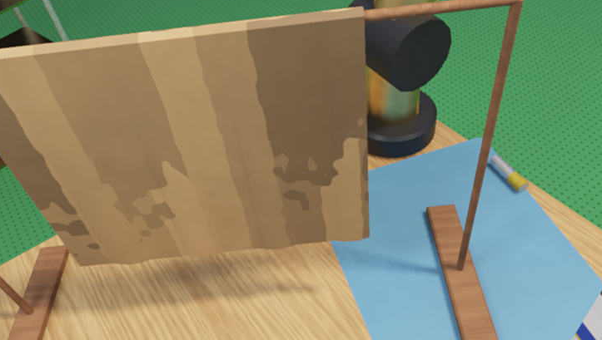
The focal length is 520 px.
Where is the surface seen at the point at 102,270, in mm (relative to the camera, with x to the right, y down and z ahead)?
(-212, 108, 558)

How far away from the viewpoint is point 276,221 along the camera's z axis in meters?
0.41

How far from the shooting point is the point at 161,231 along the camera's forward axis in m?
0.42

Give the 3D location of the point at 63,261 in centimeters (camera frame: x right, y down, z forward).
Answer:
(-25.5, 9.8, 56.2)

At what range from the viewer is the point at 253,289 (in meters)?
0.52

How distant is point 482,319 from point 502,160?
20.0cm

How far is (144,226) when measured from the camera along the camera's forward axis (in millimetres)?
412

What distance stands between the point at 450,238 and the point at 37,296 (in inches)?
16.59

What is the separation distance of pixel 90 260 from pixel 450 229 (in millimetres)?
344

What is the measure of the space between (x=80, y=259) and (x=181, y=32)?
0.24 meters

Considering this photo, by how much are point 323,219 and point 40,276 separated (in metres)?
0.33

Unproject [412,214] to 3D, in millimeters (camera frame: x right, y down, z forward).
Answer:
(122, 48, 564)

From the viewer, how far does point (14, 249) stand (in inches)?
55.27

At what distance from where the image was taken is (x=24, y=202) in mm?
1521

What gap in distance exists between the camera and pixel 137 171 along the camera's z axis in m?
0.37

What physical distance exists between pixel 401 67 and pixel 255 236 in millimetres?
234

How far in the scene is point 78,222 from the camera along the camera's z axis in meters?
0.41

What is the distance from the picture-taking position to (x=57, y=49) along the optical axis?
298mm
